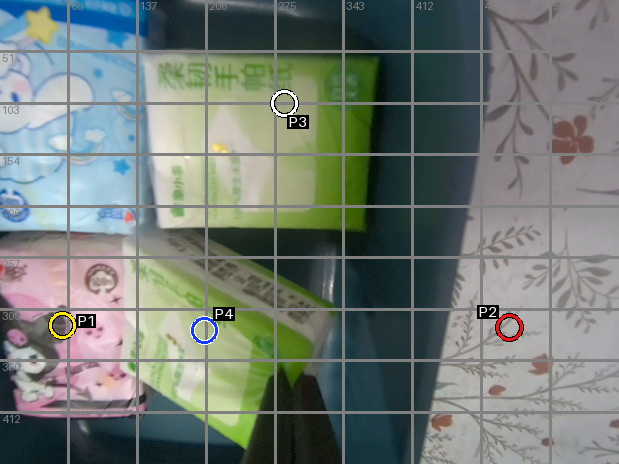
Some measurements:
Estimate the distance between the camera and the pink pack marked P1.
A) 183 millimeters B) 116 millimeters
B)
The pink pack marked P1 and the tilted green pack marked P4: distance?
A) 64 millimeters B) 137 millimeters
A)
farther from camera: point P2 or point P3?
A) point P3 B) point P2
B)
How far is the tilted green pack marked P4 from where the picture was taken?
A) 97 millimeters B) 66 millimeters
A)
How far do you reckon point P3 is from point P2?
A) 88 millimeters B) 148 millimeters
B)
